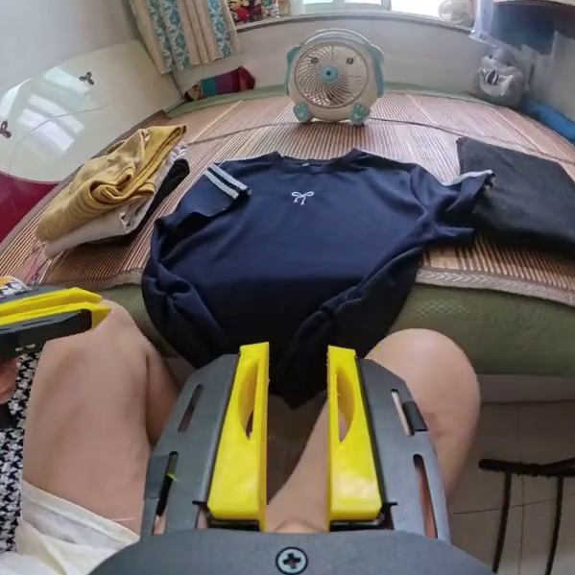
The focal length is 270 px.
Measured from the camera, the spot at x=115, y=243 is 59.5 cm away.
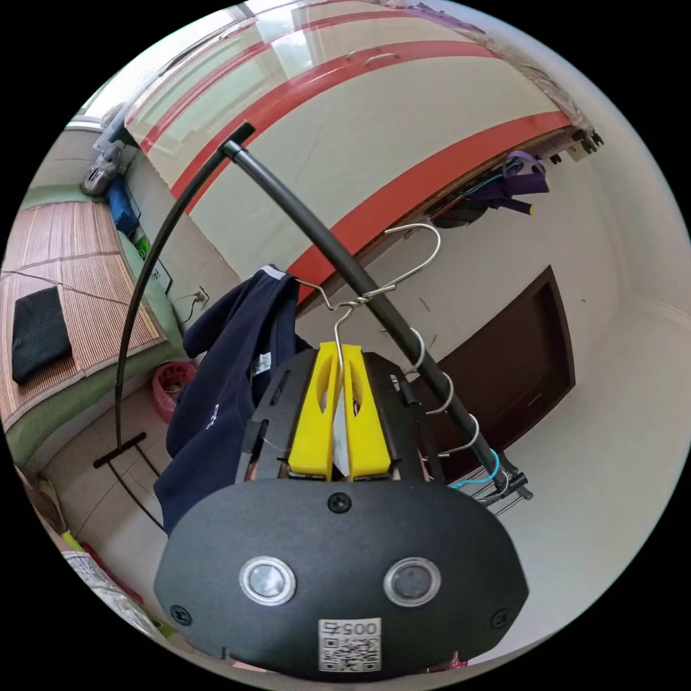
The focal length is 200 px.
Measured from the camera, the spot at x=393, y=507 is 4.3 cm away.
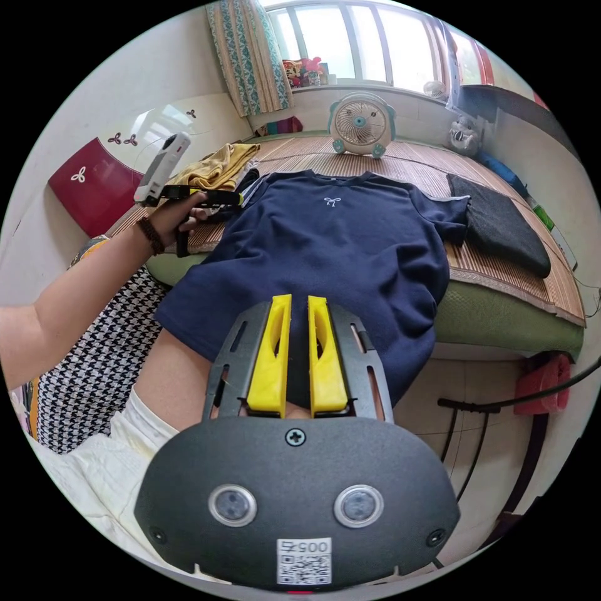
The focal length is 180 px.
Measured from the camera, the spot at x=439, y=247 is 27.8 cm away.
